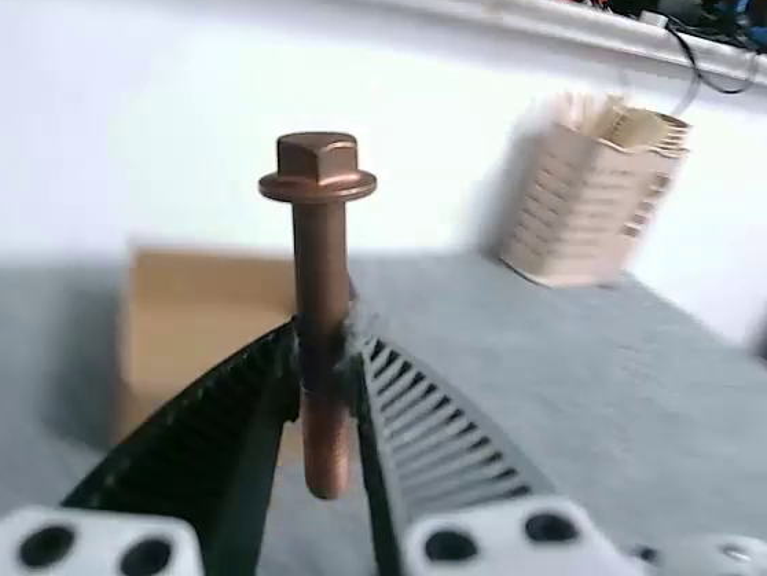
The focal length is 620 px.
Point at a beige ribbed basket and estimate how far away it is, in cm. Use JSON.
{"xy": [602, 198], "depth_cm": 65.3}
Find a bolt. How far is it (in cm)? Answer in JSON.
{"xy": [320, 261], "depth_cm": 12.1}
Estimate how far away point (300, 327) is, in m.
0.13
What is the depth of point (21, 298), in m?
0.44
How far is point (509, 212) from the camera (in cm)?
71.8
